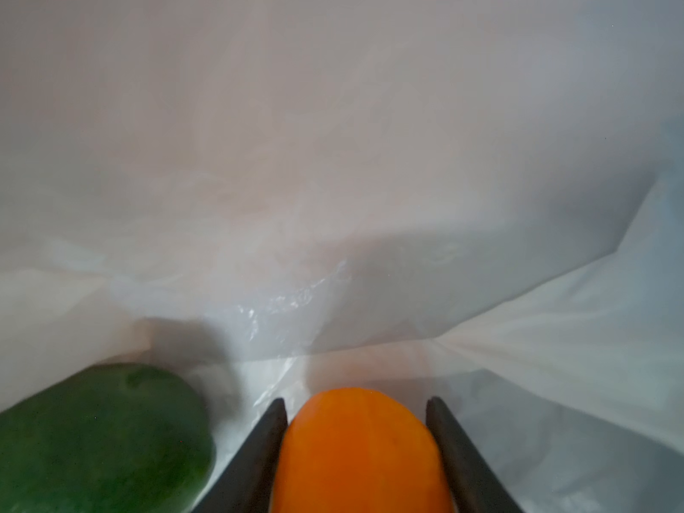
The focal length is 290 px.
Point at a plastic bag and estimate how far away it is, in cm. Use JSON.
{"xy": [257, 187], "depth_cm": 12.7}
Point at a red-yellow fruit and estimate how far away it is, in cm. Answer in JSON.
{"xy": [360, 462], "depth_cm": 6.9}
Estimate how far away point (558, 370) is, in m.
0.097
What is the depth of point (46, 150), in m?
0.159
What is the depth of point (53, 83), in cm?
16.1
